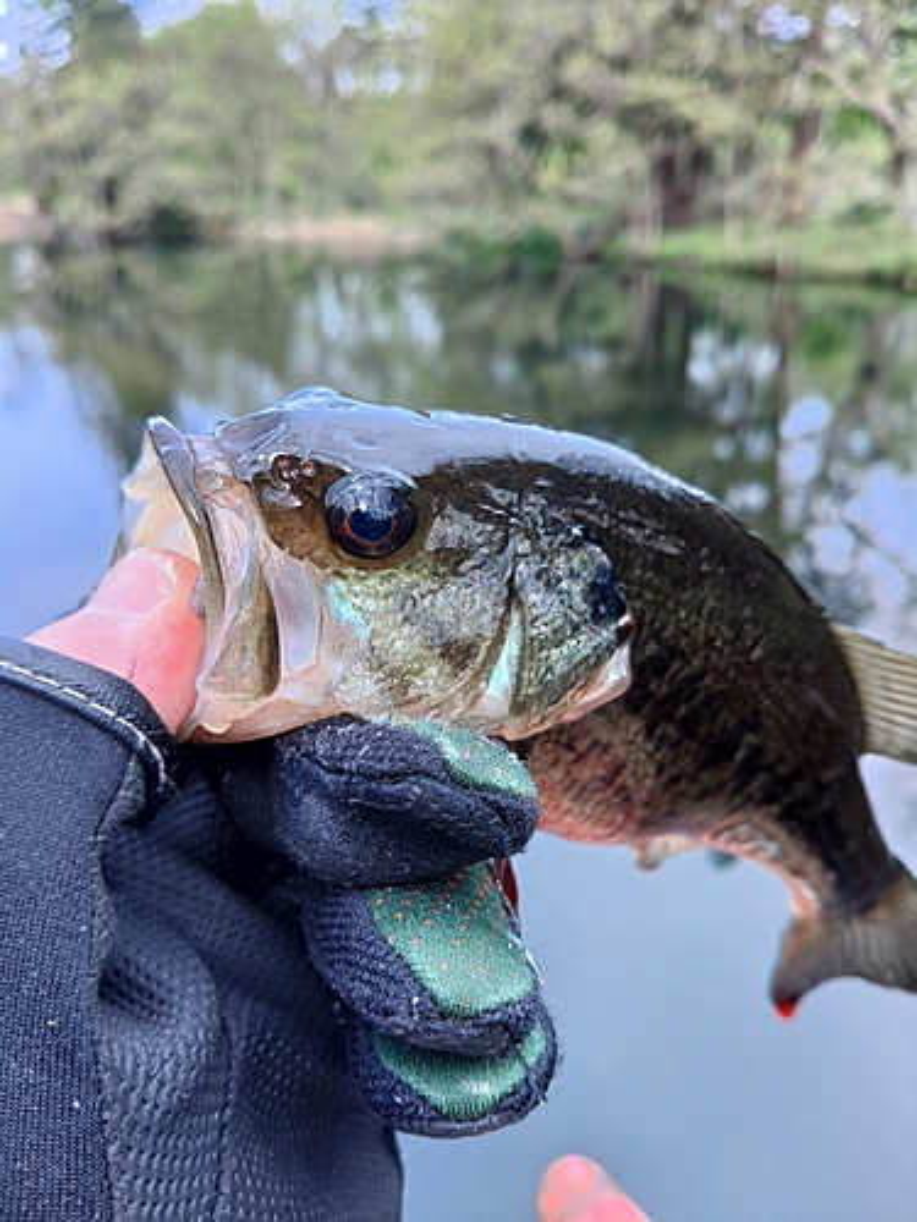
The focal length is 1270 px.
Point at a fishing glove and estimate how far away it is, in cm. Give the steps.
Pixel: (412, 912)
Opposite edges: (343, 717), (490, 1127)
Span in pixels = √((490 − 343)² + (1127 − 717)²) = 436 px
Physical span ≈ 6.4 cm
Distance from the camera = focal length × physical span / span in pixels = 1270 × 6.4 / 436 = 18.6 cm
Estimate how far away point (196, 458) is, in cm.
18.5
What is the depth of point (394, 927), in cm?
18.6
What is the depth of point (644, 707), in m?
0.224
